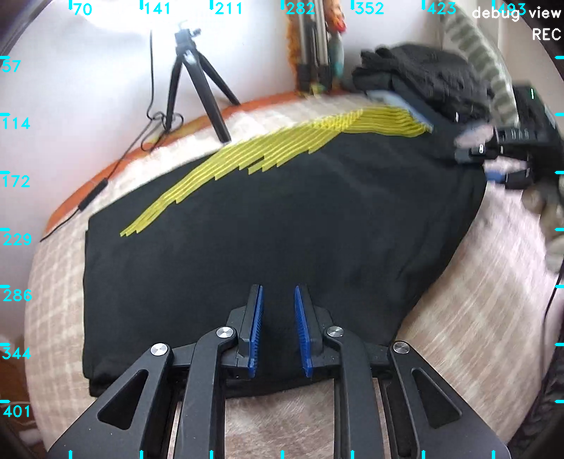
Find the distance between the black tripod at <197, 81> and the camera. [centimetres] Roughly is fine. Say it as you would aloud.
twenty-three centimetres
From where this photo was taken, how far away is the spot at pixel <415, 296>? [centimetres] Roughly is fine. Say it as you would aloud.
twelve centimetres
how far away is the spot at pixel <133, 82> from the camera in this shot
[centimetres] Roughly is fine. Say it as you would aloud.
twenty-five centimetres
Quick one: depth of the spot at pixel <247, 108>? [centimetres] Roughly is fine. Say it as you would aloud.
thirty-six centimetres
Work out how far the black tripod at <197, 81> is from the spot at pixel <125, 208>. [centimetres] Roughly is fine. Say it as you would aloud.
twenty centimetres
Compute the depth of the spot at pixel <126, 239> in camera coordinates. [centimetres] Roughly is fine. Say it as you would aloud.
eighteen centimetres
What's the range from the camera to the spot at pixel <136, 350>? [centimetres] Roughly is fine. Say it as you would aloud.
twelve centimetres
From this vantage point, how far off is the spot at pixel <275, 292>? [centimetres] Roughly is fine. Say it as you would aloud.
fourteen centimetres
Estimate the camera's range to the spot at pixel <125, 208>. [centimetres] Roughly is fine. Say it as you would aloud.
twenty-one centimetres
